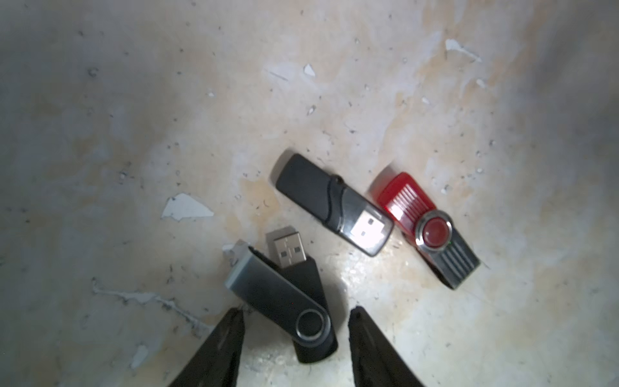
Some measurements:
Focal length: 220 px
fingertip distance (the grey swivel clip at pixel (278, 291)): 0.018 m
